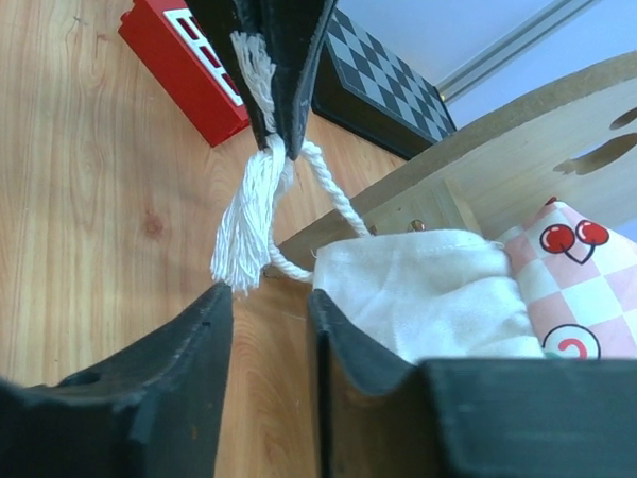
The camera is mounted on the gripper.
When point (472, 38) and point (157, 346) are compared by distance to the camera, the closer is point (157, 346).
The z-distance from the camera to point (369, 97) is four hundred seventy-two millimetres.
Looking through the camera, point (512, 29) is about seven hundred twenty-two millimetres away.
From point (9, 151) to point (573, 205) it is three hundred sixty-five millimetres.
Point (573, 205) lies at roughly three hundred fifty-two millimetres from the camera.
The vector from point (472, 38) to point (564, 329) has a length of six hundred fifty-one millimetres.
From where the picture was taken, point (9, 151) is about one hundred ninety-two millimetres away.
